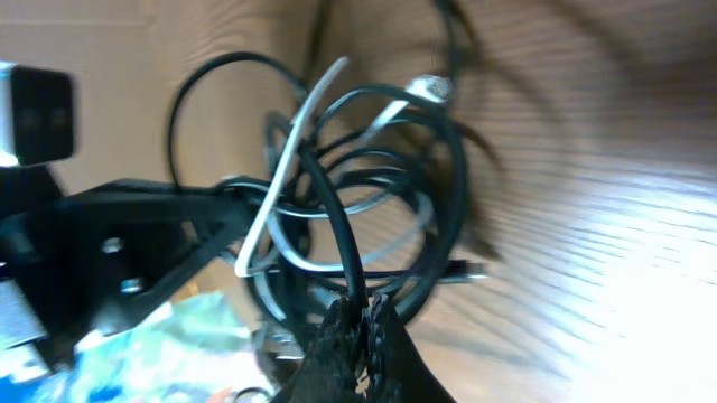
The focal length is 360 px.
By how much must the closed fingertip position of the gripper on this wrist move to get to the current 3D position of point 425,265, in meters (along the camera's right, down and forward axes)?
(0.031, -0.006, 0.066)

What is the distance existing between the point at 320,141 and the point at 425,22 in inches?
4.62

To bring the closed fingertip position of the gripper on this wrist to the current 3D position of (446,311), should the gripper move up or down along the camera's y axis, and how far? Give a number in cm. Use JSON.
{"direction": "down", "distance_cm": 2.6}

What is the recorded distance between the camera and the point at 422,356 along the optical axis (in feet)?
0.74

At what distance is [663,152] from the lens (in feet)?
0.34

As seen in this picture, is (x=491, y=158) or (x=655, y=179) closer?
(x=655, y=179)

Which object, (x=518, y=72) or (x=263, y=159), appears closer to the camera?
(x=518, y=72)

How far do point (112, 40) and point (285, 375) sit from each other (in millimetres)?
690

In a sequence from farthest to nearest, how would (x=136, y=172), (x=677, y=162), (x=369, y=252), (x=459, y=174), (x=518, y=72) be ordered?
1. (x=136, y=172)
2. (x=369, y=252)
3. (x=459, y=174)
4. (x=518, y=72)
5. (x=677, y=162)

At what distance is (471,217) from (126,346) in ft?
2.99

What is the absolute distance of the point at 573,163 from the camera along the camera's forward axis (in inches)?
4.86

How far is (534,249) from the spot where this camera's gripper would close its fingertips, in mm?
88

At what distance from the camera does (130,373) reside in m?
0.81

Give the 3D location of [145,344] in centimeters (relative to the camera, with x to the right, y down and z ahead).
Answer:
(-48.1, 33.1, 82.5)

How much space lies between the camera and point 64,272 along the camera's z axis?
6.09 inches

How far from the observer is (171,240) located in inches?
6.81

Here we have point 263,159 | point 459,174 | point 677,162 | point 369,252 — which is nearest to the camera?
point 677,162

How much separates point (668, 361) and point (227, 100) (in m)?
0.44

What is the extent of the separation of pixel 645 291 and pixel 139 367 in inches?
38.86

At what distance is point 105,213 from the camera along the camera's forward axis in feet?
0.52

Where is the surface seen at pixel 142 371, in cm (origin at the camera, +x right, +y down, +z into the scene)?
(-49.0, 39.5, 82.9)

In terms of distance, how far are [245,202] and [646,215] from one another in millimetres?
159

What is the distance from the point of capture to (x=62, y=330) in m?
0.15

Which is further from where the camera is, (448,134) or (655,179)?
(448,134)

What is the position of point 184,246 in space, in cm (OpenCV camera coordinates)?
(-8.3, 2.3, 17.5)

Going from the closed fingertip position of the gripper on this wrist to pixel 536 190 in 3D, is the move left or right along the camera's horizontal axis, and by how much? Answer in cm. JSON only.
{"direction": "right", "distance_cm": 6.9}

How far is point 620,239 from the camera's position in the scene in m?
0.12
